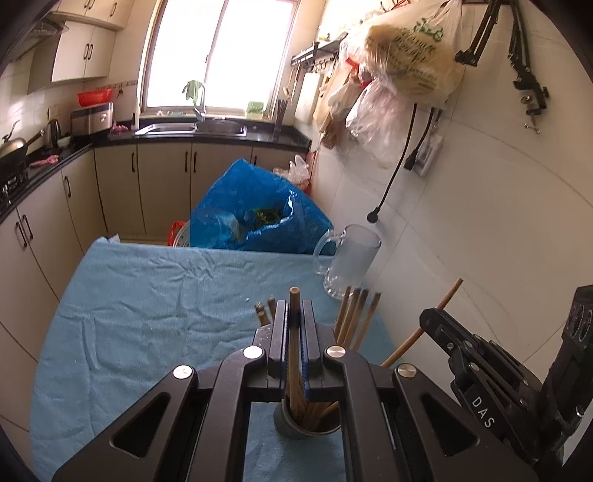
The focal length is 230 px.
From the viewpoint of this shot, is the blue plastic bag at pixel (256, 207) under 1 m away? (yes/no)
Yes.
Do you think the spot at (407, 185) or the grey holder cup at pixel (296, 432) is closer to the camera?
grey holder cup at pixel (296, 432)
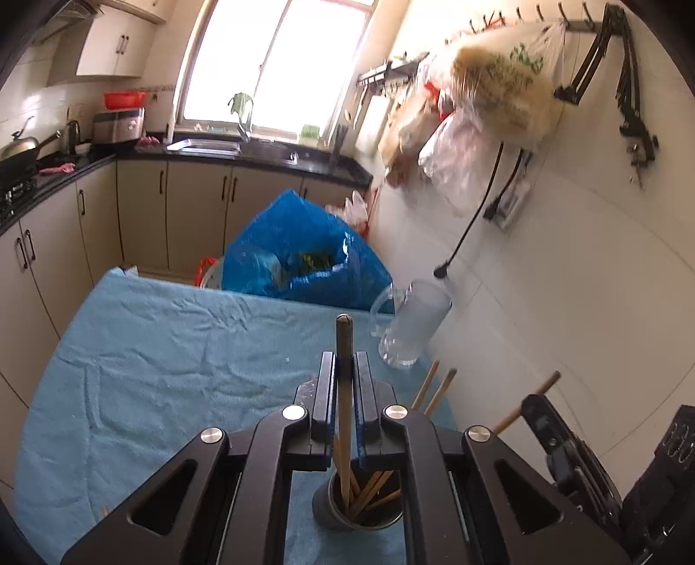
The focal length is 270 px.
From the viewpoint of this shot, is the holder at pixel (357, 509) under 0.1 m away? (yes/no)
No.
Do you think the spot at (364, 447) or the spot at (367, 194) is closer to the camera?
spot at (364, 447)
